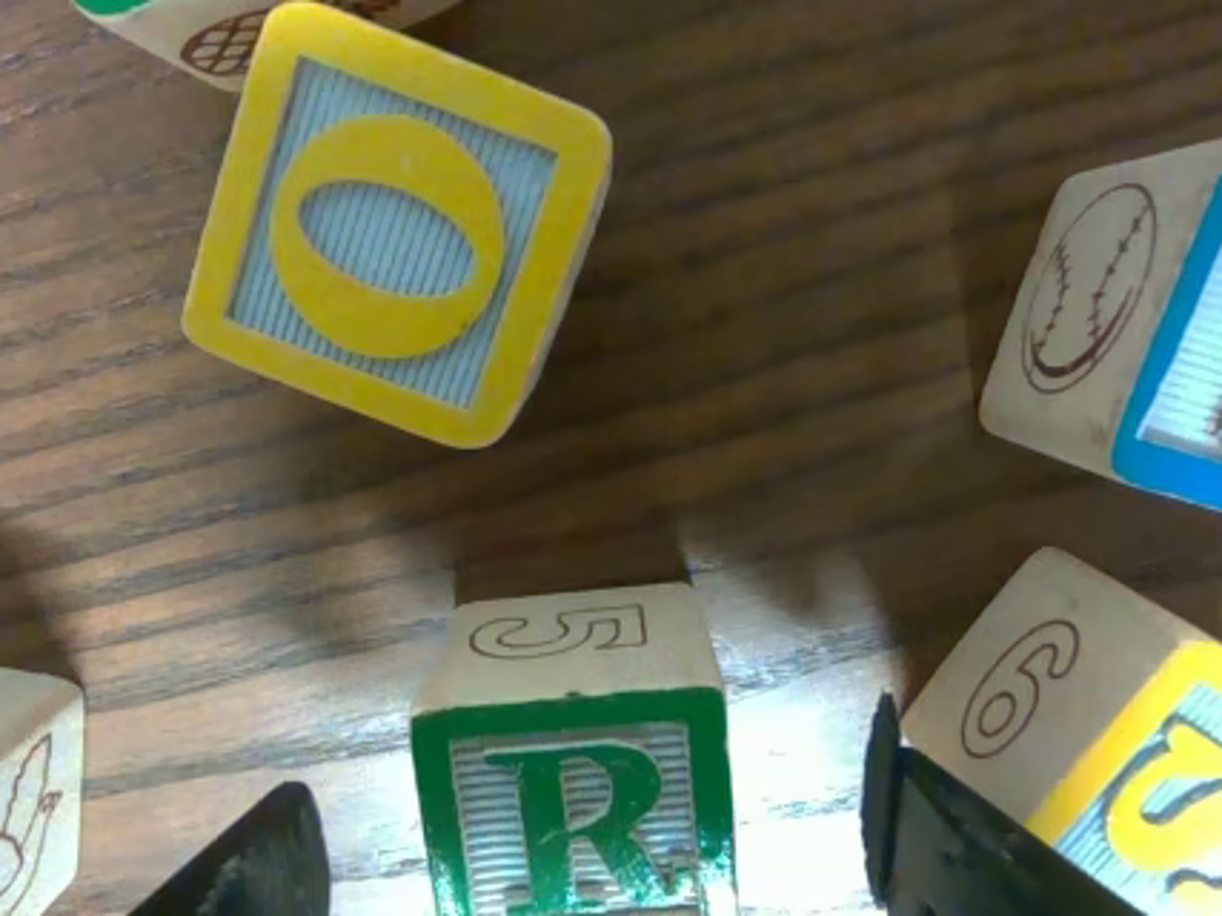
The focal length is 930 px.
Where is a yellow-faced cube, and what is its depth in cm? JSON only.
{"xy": [416, 173], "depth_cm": 7.5}
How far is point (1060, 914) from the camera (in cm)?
6.4
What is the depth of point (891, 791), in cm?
9.2
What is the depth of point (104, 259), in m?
0.107
